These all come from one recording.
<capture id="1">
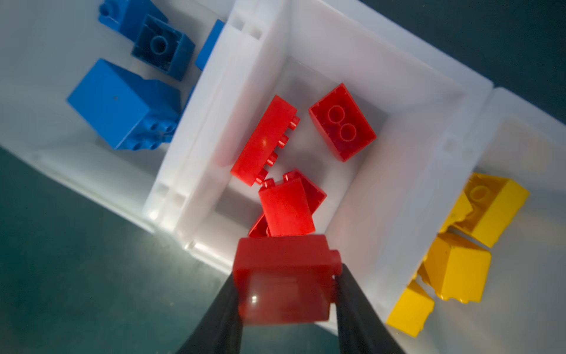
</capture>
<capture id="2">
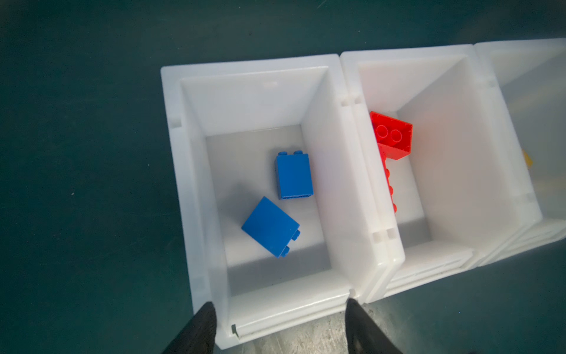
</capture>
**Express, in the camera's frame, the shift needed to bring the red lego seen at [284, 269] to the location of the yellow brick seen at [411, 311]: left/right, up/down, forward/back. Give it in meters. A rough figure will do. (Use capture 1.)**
right by 0.10, down by 0.07, forward by 0.09

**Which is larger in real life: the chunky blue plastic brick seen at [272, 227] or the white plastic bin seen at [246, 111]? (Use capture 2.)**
white plastic bin

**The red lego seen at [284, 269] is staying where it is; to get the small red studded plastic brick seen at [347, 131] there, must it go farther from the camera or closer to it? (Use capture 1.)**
closer

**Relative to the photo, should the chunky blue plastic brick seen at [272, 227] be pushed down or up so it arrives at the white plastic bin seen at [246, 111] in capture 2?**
up

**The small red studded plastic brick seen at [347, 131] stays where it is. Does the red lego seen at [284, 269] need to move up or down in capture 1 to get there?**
up

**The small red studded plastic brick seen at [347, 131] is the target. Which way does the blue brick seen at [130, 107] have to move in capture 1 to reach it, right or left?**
right

